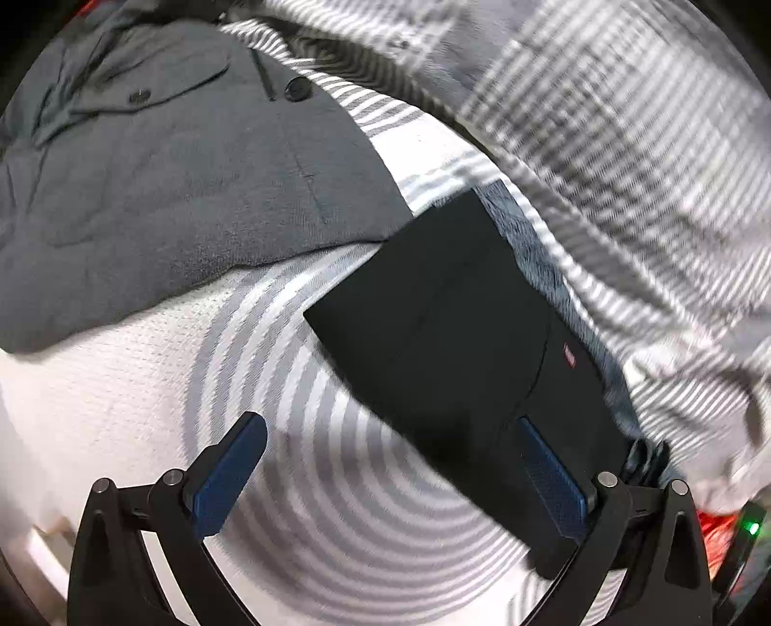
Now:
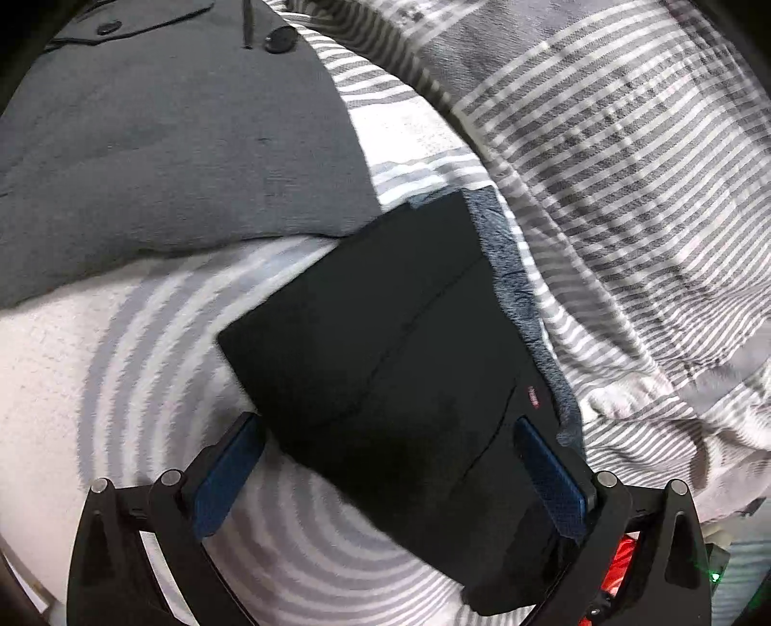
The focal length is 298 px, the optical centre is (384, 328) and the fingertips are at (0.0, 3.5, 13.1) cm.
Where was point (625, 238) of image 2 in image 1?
[630, 200]
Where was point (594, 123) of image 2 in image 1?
[575, 101]
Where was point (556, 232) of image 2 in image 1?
[569, 208]
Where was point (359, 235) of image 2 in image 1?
[395, 236]
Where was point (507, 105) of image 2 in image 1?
[498, 105]
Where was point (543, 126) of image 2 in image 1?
[532, 116]
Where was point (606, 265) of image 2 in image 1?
[619, 229]
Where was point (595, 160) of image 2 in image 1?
[585, 134]
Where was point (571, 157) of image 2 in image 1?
[564, 137]
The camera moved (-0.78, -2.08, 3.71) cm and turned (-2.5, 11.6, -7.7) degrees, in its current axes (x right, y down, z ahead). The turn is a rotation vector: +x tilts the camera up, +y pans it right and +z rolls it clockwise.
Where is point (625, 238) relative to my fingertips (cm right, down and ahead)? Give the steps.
In image 1: (630, 200)
Lens distortion: too large to triangulate
Depth by eye ≈ 18.3 cm
Right of the camera ≈ 20.7 cm
Down from the camera ≈ -7.7 cm
From the fingertips = (right, down, depth) − fingertips = (20.7, -7.7, 18.3) − (0.0, 3.5, 13.1) = (20.7, -11.2, 5.2) cm
Between the fingers? no
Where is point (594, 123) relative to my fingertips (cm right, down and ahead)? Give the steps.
In image 1: (575, 101)
Lens distortion: too large to triangulate
Depth by eye ≈ 14.5 cm
Right of the camera ≈ 16.5 cm
Down from the camera ≈ -16.1 cm
From the fingertips = (right, down, depth) − fingertips = (16.5, -16.1, 14.5) − (0.0, 3.5, 13.1) = (16.5, -19.6, 1.4) cm
Between the fingers? no
